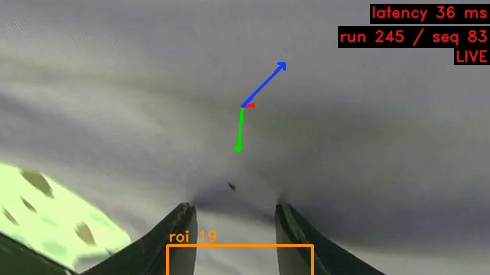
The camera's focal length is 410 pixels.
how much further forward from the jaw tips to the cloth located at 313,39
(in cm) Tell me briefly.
I'd say 0.8cm.
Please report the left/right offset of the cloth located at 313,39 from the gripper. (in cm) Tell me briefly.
Roughly 2.1cm right.
